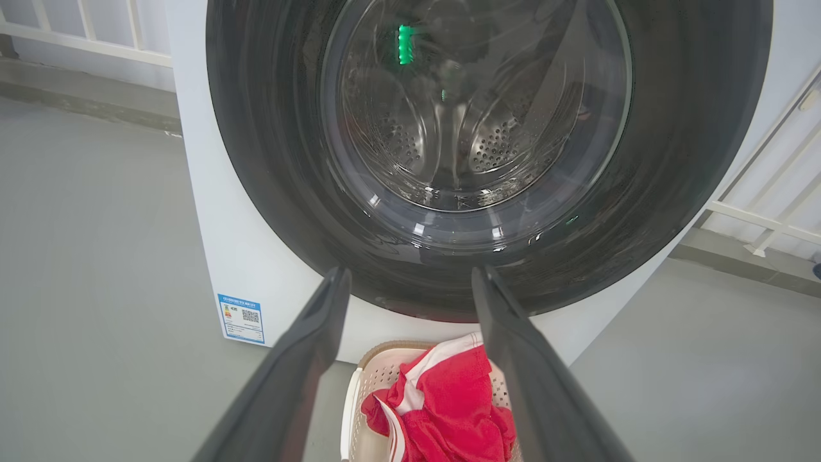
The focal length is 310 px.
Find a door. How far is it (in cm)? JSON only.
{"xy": [673, 161], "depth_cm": 28.9}
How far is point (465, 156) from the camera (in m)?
0.388
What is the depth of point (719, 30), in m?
0.225
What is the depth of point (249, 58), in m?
0.280
